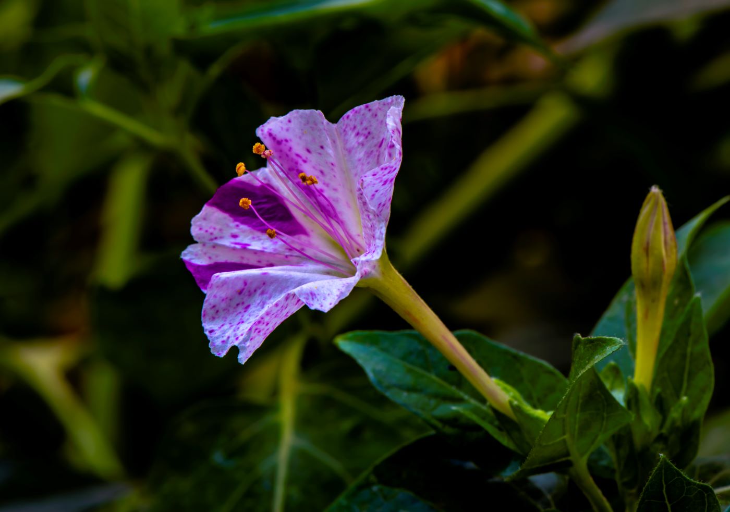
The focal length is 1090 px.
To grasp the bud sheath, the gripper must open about 0.4 centimetres.
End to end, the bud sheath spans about 2.3 centimetres.
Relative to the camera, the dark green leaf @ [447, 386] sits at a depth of 12.7 centimetres.
